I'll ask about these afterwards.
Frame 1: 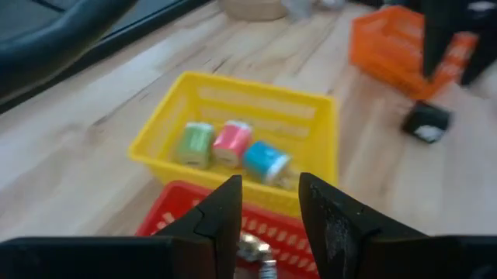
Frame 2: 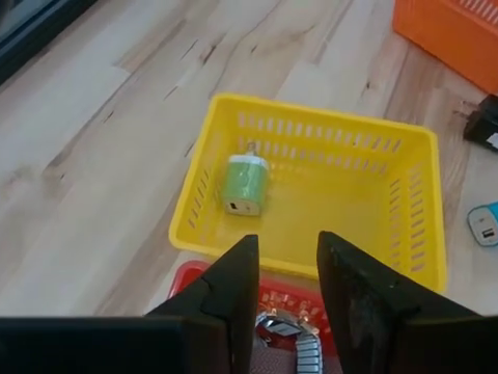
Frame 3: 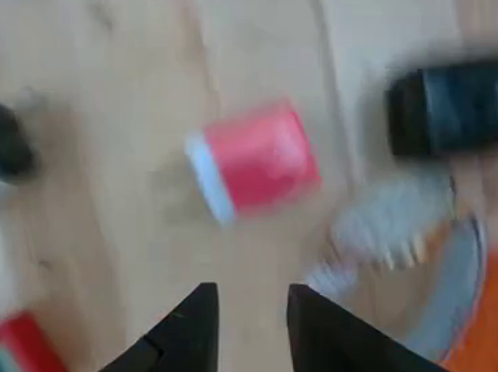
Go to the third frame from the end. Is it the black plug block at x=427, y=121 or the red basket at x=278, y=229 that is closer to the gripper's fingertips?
red basket
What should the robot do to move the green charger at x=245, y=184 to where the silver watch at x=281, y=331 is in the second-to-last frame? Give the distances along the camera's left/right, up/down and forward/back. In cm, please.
right by 2.2, then down by 8.5, then back by 3.7
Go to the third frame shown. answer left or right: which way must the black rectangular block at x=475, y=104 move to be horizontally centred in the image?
left
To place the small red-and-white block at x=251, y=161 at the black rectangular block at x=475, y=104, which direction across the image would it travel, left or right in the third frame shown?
right
